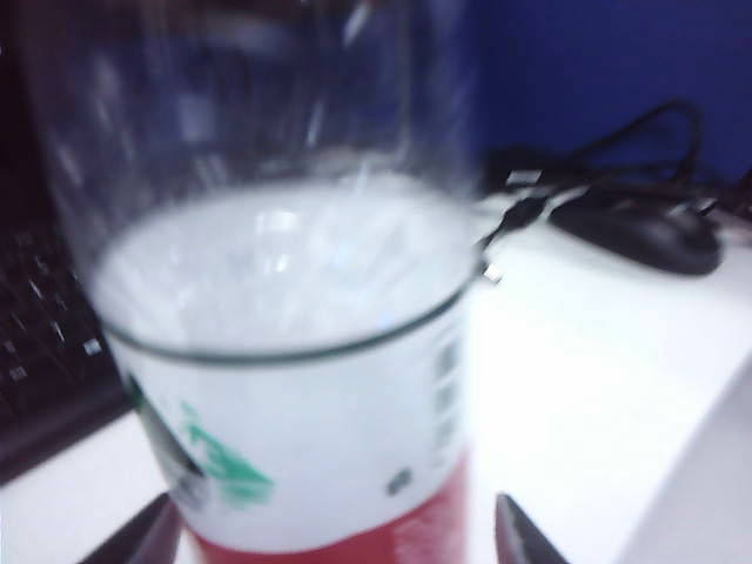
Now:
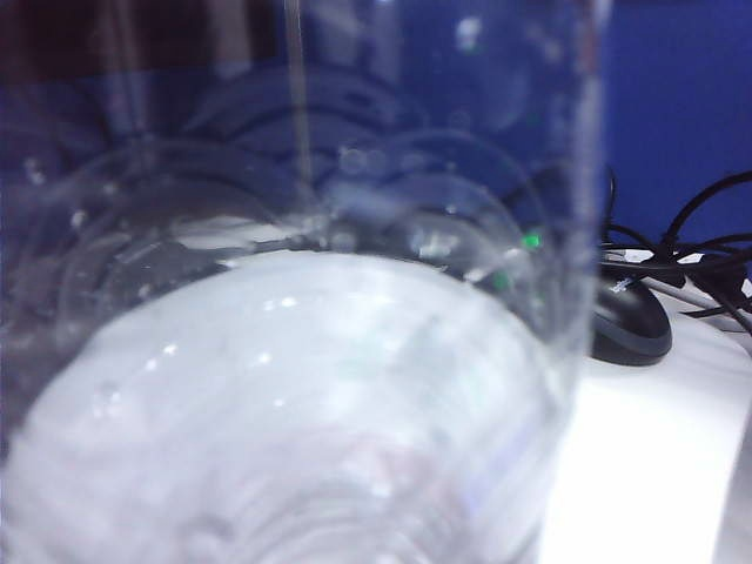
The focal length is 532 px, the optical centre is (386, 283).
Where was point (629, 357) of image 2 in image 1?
[681, 272]
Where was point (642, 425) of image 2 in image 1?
[679, 321]
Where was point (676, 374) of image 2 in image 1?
[722, 288]
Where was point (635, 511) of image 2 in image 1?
[657, 372]
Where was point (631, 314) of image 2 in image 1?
[687, 235]
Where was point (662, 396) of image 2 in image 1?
[704, 303]
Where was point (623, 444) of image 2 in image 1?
[659, 331]
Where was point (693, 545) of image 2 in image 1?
[700, 397]
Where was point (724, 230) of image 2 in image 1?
out of view
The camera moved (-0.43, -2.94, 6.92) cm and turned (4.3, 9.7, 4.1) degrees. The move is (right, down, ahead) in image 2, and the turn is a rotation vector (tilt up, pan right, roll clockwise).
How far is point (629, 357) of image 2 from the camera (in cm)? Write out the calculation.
Same point in image 1: (681, 272)
Lens distortion: small
Without the rotation = (681, 272) rotated by (-4.3, -9.7, -4.1) degrees = (572, 295)
Parallax in y = 295 - 357 = -62 px
Pixels from centre = 295 - 283 = 12 px
Depth = (focal length · move down - pixels from centre · move ahead) / parallax = (532 · (-2.94) - 12 · 6.92) / (-62) = (-1564.08 - 83.04) / (-62) = -1647.12 / (-62) = 26.6 cm
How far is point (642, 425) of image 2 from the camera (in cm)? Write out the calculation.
Same point in image 1: (679, 321)
Lens distortion: small
Without the rotation = (679, 321) rotated by (-4.3, -9.7, -4.1) degrees = (575, 341)
Parallax in y = 341 - 425 = -84 px
Pixels from centre = 341 - 283 = 58 px
Depth = (focal length · move down - pixels from centre · move ahead) / parallax = (532 · (-2.94) - 58 · 6.92) / (-84) = (-1564.08 - 401.36) / (-84) = -1965.44 / (-84) = 23.4 cm
